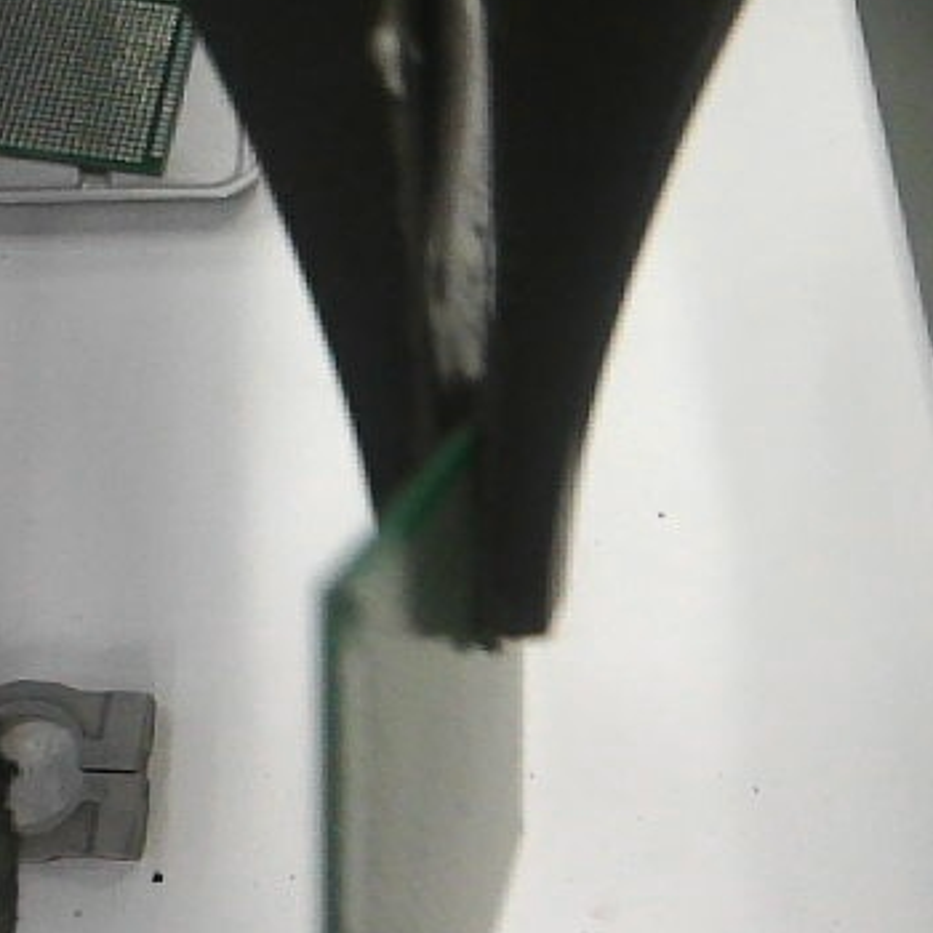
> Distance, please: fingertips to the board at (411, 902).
approximately 1.2 cm
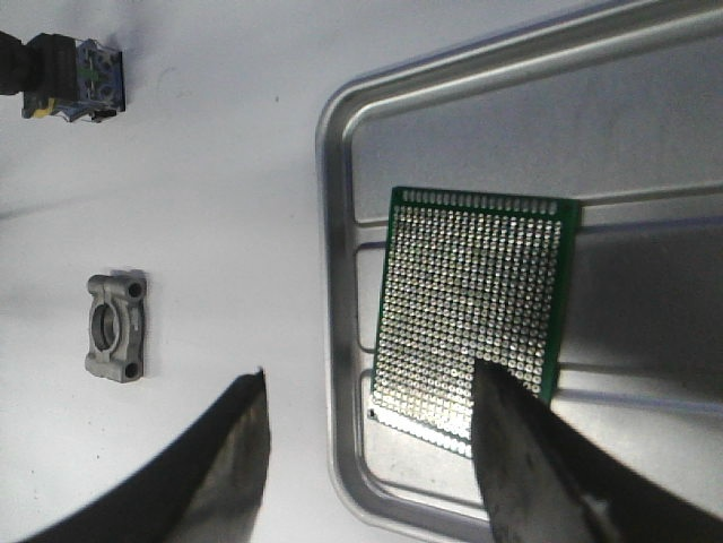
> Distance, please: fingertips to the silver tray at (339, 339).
approximately 8.8 cm
